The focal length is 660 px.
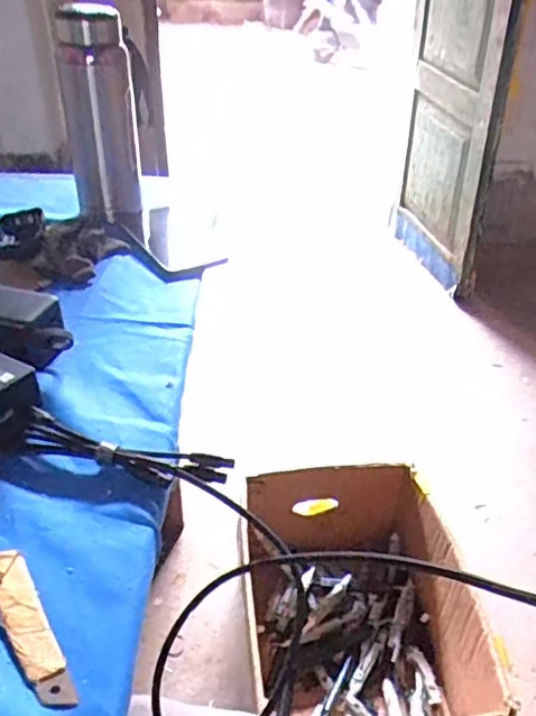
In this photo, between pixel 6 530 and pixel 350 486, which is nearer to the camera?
pixel 6 530

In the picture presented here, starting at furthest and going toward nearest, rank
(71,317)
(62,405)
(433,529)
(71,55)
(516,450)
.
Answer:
(516,450), (433,529), (71,55), (71,317), (62,405)

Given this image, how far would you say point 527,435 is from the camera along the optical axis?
1363 mm

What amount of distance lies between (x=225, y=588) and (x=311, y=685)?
0.199m

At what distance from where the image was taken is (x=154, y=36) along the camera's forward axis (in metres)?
1.528

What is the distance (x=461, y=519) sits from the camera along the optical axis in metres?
1.217

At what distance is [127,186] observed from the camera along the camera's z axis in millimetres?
802

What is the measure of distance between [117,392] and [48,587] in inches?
7.20

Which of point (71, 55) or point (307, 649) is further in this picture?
point (307, 649)

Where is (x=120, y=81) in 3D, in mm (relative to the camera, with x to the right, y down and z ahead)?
(-167, -313, 757)

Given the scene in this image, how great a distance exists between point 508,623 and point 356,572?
248mm

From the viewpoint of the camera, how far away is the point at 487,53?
5.043 ft

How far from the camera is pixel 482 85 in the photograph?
1.577 metres

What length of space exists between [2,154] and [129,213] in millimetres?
1450

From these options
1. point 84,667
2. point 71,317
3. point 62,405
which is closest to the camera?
point 84,667

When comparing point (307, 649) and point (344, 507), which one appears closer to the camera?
point (307, 649)

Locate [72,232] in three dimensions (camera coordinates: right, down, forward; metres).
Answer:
(-0.208, -0.133, 0.710)

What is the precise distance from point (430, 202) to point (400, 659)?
1.269m

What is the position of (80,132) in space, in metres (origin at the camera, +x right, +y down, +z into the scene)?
(-0.216, -0.259, 0.769)

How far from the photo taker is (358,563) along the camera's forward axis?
1057 mm

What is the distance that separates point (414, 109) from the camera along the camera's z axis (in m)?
1.860

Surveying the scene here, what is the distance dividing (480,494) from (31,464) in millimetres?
990

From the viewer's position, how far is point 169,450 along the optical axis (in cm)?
47.9
